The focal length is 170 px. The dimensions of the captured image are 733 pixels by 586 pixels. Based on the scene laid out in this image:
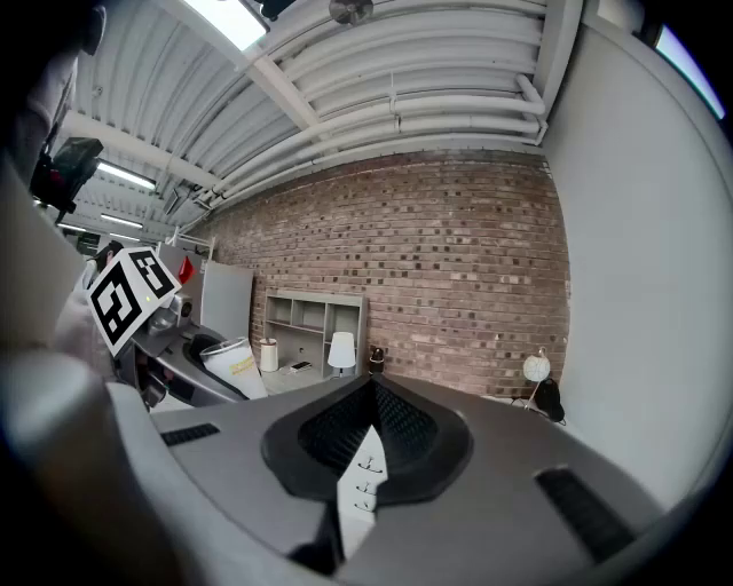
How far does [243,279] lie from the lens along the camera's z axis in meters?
1.458

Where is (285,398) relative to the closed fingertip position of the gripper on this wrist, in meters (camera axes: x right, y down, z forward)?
(-0.034, -0.001, -0.035)

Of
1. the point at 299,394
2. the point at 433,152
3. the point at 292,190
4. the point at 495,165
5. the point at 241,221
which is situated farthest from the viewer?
the point at 241,221

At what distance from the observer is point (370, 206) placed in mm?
1240

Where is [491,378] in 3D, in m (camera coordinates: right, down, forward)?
(0.746, 0.534, 0.881)

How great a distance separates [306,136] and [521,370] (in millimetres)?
2205

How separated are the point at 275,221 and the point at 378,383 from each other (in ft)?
6.508

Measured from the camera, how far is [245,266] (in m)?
1.753

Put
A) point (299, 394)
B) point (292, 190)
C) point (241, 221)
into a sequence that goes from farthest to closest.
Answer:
1. point (241, 221)
2. point (292, 190)
3. point (299, 394)

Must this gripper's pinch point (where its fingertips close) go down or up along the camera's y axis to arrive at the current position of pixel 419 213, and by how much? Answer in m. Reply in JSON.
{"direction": "up", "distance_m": 0.592}

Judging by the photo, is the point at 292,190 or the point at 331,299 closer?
the point at 331,299

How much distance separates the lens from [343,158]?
1305 millimetres

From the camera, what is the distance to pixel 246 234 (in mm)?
1800

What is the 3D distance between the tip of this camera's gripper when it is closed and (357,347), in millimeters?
992

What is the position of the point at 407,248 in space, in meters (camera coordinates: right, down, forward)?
(0.241, -0.287, 1.124)

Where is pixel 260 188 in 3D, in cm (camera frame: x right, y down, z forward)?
(-134.7, -126.7, 172.4)

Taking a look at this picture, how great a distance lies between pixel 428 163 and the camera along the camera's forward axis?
1.103 meters

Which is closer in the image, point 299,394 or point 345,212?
point 299,394

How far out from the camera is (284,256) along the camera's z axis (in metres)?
1.513

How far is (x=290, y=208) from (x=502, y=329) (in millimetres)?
2022

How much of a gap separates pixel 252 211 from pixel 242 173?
51.5 centimetres

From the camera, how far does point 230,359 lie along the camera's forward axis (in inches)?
5.13

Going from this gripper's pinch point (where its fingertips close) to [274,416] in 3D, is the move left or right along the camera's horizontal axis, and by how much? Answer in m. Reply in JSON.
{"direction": "left", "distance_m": 0.032}

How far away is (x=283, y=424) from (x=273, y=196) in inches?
89.03

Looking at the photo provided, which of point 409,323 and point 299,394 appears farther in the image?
point 409,323

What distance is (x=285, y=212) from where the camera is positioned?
61.70 inches

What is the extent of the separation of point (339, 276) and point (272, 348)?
72.2cm
